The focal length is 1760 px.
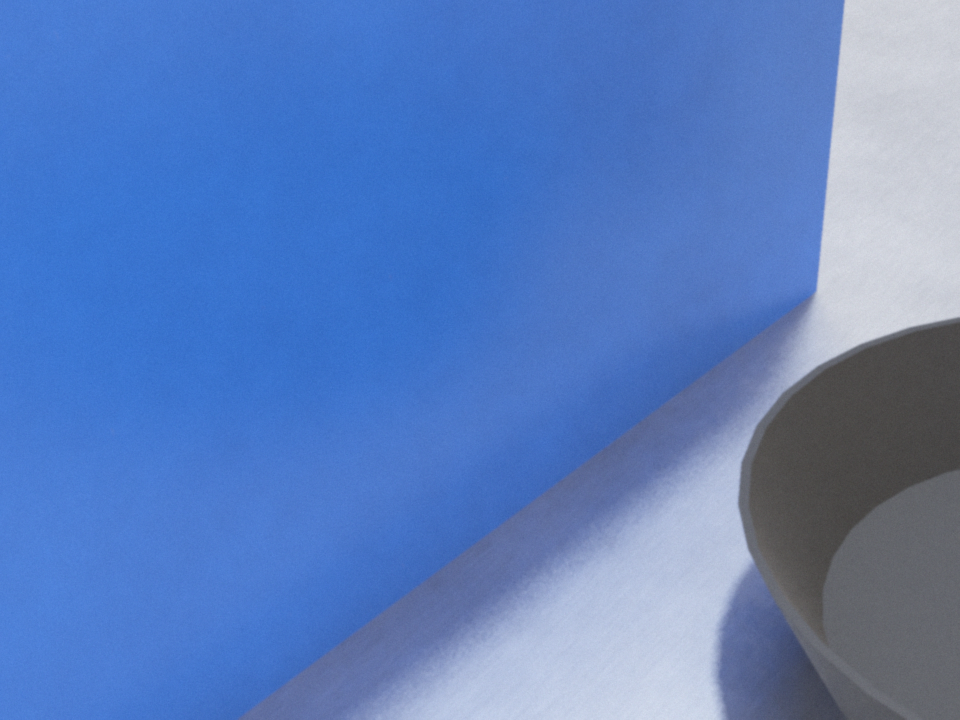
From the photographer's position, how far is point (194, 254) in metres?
0.413

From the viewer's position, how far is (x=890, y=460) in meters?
0.565

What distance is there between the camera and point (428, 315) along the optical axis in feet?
1.621

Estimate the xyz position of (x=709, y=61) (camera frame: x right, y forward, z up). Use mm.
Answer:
(74, 570, 97)

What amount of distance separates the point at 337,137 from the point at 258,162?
2.7cm

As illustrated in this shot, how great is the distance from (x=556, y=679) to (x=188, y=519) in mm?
121

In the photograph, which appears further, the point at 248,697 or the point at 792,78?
the point at 792,78

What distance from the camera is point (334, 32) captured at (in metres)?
0.427

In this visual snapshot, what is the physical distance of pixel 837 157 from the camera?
2.627 ft

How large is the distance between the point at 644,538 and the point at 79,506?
0.673 ft

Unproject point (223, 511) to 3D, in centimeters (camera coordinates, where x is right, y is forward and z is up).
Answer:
(-6.6, 45.1, -3.9)

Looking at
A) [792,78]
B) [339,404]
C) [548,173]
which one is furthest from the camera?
[792,78]

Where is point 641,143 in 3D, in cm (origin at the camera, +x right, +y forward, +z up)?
(5.1, 55.4, 6.8)

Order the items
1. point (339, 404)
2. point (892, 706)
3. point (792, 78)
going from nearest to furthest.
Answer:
point (892, 706) < point (339, 404) < point (792, 78)

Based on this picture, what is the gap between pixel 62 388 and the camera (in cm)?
39.4

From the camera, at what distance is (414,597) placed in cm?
53.0

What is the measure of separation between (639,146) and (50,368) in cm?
23.0

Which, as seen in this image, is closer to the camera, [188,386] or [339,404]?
[188,386]

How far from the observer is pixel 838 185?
2.543ft

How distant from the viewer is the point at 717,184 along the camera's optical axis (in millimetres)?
601

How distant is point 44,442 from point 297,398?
0.083m

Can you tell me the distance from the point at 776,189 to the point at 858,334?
0.068 metres
